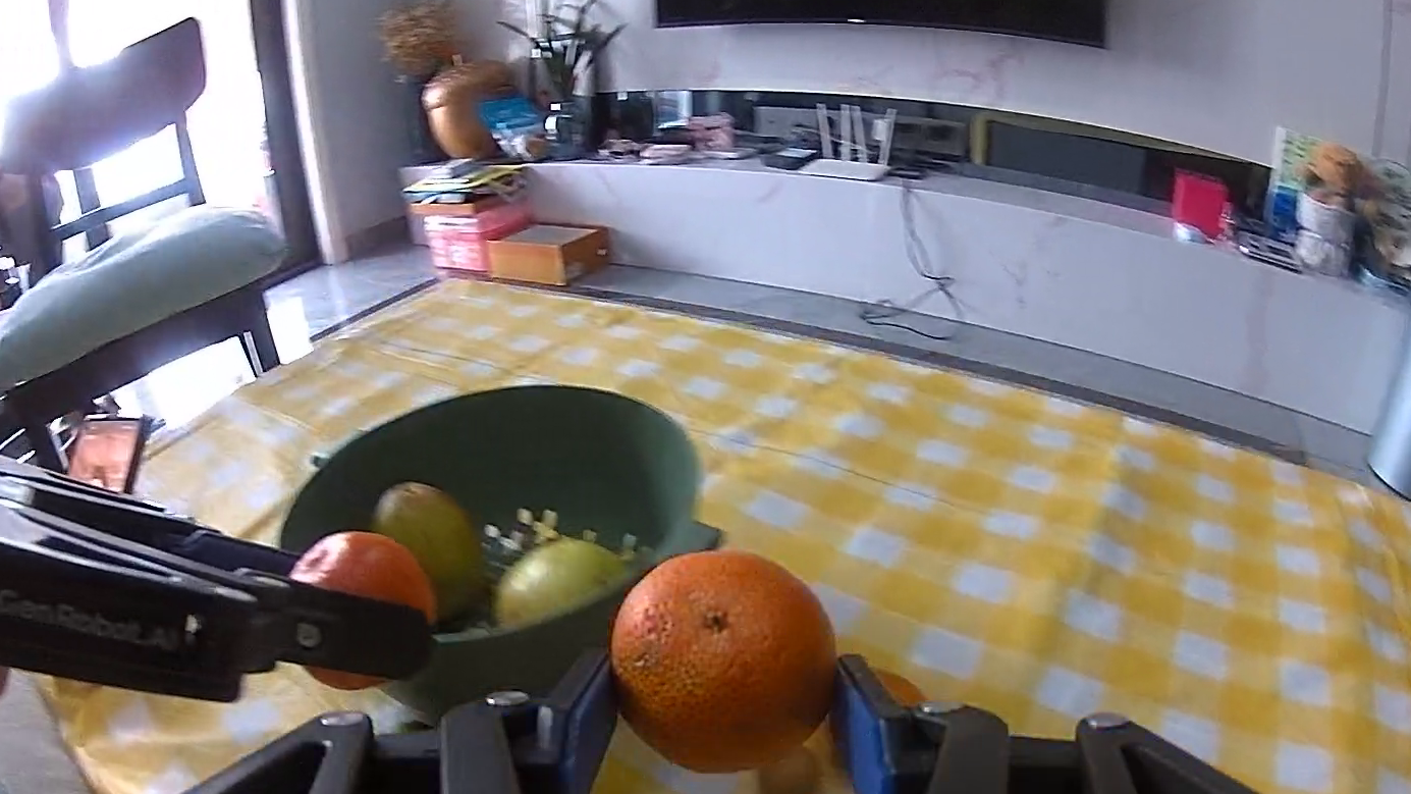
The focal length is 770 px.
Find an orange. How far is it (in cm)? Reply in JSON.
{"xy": [723, 642], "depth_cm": 12.9}
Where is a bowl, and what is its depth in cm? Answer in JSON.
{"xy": [598, 459], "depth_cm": 40.3}
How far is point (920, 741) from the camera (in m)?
0.102
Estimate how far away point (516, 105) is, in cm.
214.2
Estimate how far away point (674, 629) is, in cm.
13.2
